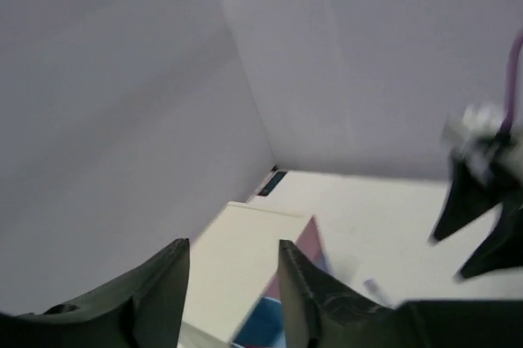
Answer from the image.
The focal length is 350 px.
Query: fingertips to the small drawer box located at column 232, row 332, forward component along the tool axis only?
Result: 63 mm.
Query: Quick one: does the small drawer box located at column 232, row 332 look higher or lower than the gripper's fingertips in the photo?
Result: Lower.
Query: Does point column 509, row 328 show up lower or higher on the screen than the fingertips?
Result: Lower.
